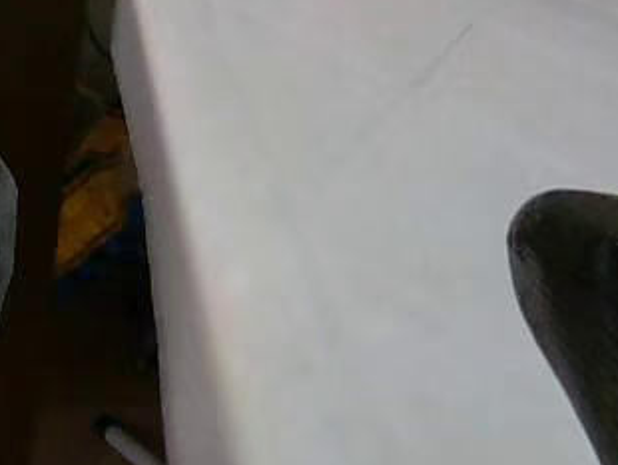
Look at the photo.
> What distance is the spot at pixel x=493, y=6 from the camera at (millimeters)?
about 422 mm
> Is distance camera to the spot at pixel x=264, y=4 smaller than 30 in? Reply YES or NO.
YES
